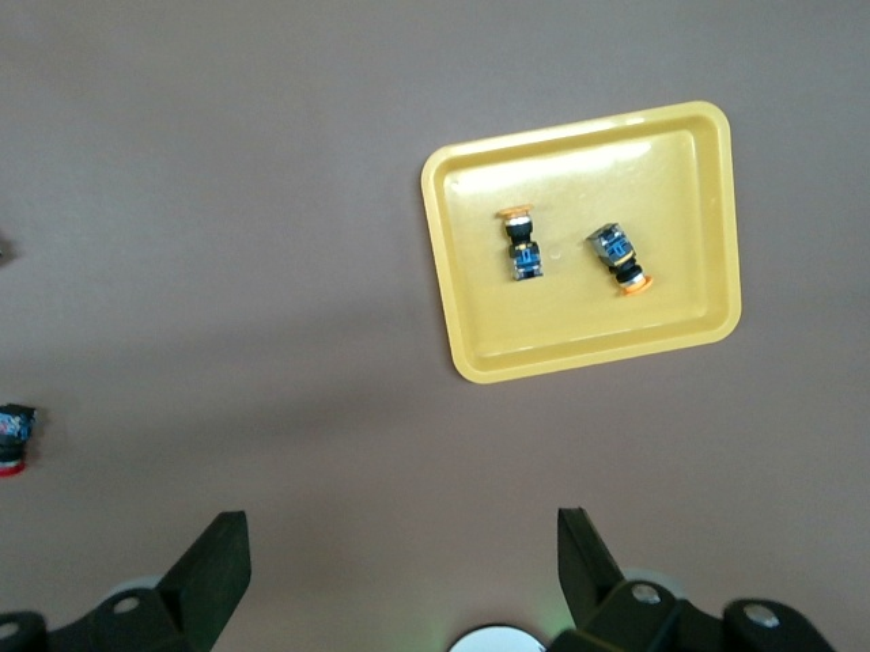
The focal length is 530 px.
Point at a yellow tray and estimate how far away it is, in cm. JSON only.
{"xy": [647, 170], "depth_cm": 58.2}
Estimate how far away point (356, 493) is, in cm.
65.1
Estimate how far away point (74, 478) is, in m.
0.64
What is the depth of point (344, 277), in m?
0.60
